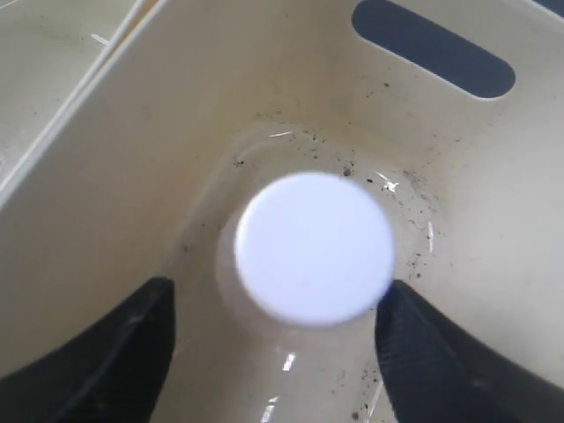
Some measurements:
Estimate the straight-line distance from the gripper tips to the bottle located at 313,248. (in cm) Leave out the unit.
2.6
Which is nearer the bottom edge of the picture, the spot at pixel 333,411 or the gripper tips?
the spot at pixel 333,411
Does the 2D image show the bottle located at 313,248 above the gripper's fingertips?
yes
